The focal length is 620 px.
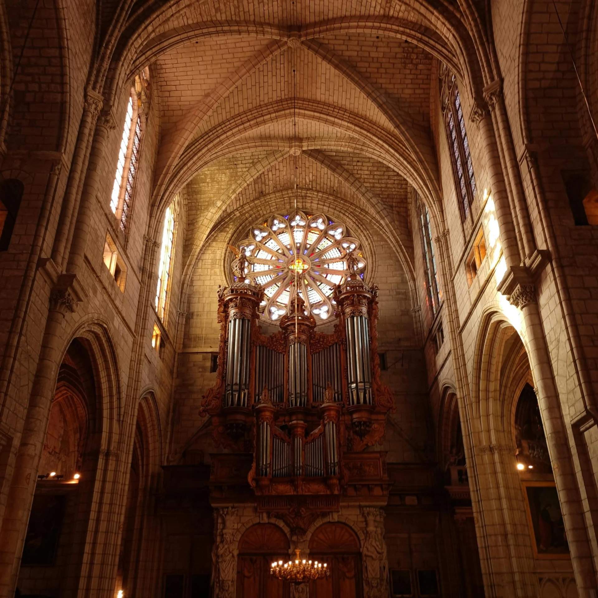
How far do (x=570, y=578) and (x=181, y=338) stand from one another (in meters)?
12.4

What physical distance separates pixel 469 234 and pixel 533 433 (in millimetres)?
5930

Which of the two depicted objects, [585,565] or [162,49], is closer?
[585,565]

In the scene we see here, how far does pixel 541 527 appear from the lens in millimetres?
14172

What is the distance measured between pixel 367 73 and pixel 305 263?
22.7 feet

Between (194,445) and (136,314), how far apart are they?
502cm

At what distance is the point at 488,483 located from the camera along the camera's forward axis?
1223 cm

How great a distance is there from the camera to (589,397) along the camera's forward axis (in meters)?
8.00

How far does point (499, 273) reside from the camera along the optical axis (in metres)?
11.2

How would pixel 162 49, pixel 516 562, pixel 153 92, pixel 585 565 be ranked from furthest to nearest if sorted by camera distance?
pixel 153 92, pixel 162 49, pixel 516 562, pixel 585 565

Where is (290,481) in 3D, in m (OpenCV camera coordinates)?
(-0.21, 4.24, 14.30)

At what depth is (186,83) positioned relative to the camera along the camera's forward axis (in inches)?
658

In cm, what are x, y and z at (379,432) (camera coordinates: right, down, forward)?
(200, 330, 1526)

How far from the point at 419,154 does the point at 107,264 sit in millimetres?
8813

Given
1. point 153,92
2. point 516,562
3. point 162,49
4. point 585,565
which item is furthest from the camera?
point 153,92

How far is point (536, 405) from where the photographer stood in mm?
16281

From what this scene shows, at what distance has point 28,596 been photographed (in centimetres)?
1148

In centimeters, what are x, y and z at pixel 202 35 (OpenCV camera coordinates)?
(-228, -621, 1457)

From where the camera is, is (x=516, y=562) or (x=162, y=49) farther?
(x=162, y=49)

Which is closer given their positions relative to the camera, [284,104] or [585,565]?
[585,565]

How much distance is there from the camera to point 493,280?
11.7 meters

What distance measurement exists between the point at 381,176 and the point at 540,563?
1256 centimetres

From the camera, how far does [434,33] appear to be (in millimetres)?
13922
